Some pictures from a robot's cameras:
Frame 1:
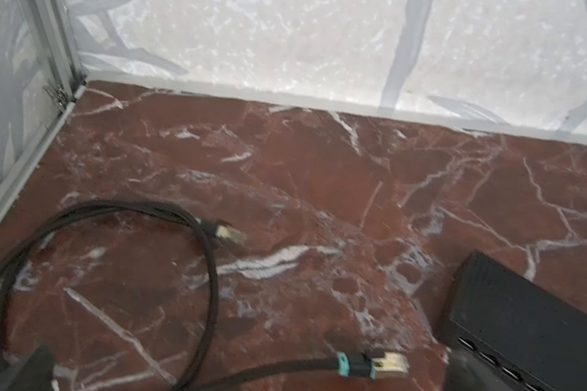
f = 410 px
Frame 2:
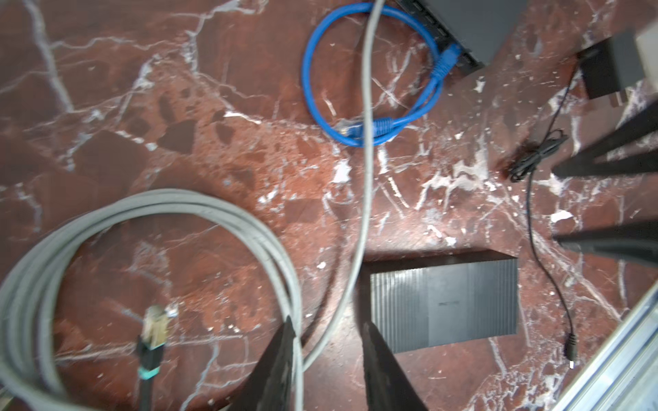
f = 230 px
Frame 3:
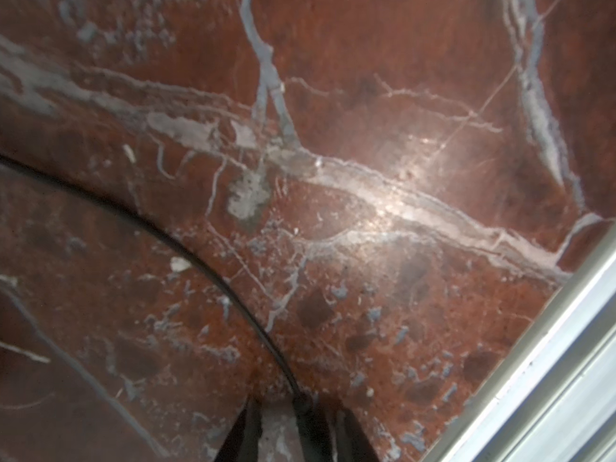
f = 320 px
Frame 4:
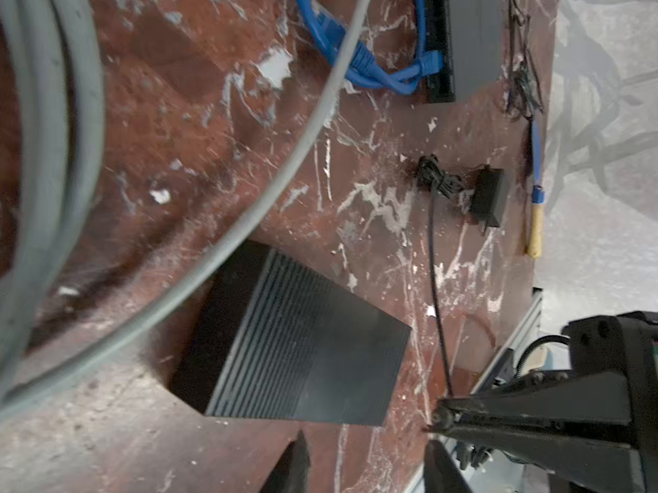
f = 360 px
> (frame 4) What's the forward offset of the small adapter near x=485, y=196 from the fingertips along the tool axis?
Roughly 29.6 centimetres ahead of the tips.
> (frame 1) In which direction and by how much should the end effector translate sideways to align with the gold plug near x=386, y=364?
It comes to 9.1 centimetres right.
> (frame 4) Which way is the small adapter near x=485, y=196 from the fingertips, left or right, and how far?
Best guess: 13.0 centimetres right.
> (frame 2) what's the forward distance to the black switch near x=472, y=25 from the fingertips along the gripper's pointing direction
Around 16.9 centimetres to go.
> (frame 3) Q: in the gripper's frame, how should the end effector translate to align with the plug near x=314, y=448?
Move the gripper 0.6 centimetres right and 0.5 centimetres down.
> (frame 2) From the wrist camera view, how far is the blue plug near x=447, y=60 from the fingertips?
It's 21.9 centimetres.
